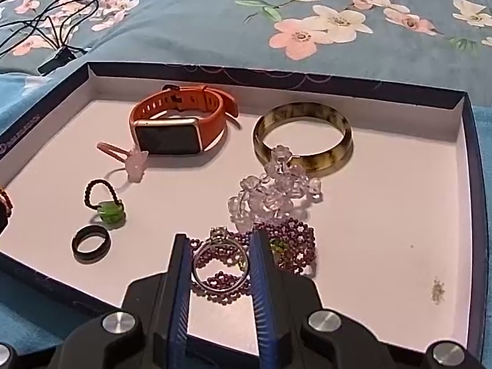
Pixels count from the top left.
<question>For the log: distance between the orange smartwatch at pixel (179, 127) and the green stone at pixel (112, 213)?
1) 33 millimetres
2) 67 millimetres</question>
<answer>2</answer>
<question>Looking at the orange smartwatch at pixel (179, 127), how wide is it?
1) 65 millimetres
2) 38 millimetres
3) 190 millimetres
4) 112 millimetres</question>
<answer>1</answer>
